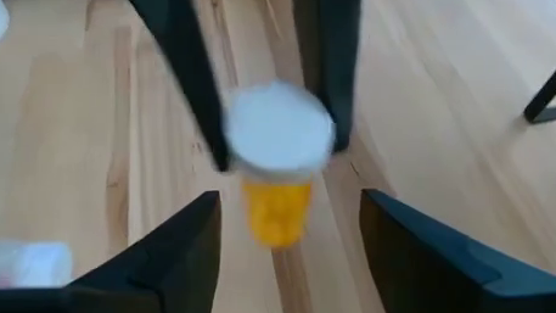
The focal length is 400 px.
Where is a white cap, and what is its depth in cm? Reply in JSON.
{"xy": [280, 127], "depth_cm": 9.7}
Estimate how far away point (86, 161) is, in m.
0.287
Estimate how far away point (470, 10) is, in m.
0.362
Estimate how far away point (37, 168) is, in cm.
28.5
